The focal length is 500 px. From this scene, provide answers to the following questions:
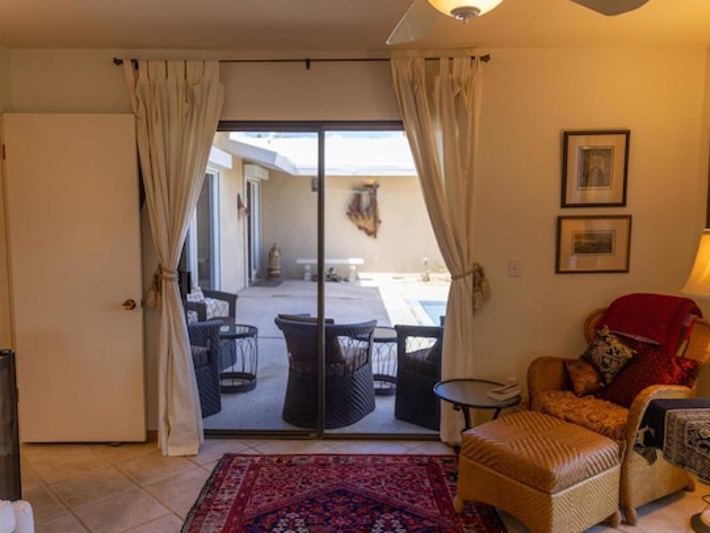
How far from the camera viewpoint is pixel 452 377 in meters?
3.19

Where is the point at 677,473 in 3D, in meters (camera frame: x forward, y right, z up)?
(2.66, 1.68, -1.08)

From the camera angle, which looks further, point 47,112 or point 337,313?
point 337,313

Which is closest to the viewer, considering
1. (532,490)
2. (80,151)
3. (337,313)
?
(532,490)

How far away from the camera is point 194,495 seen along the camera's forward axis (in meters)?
2.65

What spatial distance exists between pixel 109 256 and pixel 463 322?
2267 millimetres

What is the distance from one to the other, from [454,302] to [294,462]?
139 cm

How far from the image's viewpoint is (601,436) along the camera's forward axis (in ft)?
7.99

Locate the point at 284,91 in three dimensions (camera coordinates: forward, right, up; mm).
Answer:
(3151, -451, 1112)

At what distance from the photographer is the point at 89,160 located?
3.04 m

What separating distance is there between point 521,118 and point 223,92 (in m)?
1.87

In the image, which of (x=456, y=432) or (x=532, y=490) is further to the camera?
(x=456, y=432)

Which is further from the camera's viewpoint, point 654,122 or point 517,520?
point 654,122

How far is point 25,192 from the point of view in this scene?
3041 millimetres

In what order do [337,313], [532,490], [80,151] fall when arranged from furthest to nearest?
[337,313] > [80,151] > [532,490]

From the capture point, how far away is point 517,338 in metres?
3.31

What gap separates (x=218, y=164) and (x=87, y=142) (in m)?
1.08

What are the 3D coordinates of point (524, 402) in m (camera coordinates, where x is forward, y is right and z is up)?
(3.26, 1.09, -0.87)

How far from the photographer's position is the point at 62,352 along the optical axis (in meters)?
3.14

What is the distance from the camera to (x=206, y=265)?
4340 millimetres

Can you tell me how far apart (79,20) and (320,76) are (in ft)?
4.49

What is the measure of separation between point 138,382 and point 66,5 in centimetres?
217

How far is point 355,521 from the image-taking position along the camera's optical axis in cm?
243
